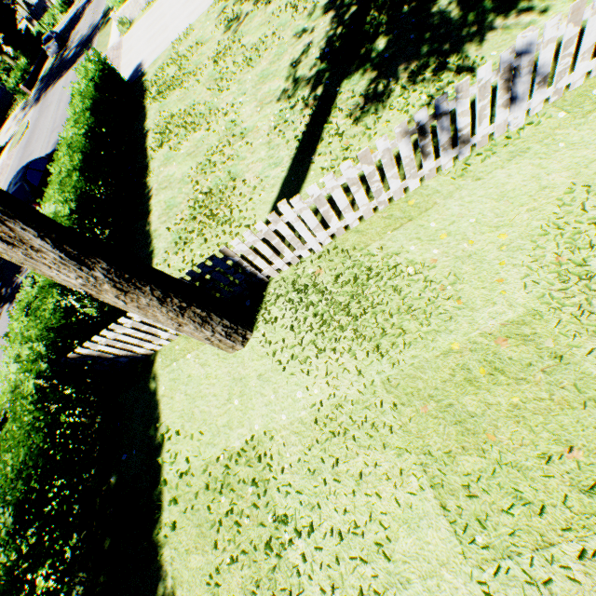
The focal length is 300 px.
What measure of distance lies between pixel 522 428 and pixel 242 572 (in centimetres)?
391

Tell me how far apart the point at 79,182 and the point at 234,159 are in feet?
16.3

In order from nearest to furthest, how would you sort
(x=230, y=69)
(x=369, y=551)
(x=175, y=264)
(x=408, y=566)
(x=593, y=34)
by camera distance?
(x=408, y=566)
(x=369, y=551)
(x=593, y=34)
(x=175, y=264)
(x=230, y=69)

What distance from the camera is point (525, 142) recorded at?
14.2ft

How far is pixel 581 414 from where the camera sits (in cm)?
299

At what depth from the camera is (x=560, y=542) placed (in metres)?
2.74

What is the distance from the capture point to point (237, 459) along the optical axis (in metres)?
4.57

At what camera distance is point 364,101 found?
6363mm

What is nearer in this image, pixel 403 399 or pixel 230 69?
pixel 403 399

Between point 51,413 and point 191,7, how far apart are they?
20.3 meters

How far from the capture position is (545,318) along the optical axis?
3.43m

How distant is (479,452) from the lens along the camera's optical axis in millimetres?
3254

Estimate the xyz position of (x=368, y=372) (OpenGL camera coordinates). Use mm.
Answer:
(979, -1031, -4148)

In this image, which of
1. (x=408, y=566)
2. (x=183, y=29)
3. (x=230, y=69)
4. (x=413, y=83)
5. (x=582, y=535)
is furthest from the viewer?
(x=183, y=29)

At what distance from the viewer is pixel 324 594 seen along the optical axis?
133 inches

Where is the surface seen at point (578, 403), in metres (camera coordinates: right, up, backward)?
(2.85, -1.07, -3.03)

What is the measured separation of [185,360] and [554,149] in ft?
22.6

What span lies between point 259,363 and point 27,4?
96347mm

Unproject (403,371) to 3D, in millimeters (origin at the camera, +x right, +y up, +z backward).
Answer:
(1390, -961, -3918)

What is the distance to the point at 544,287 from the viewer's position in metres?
3.55

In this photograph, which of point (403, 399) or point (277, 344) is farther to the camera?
point (277, 344)

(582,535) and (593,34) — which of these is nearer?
(582,535)

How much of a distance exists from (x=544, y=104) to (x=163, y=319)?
637 cm
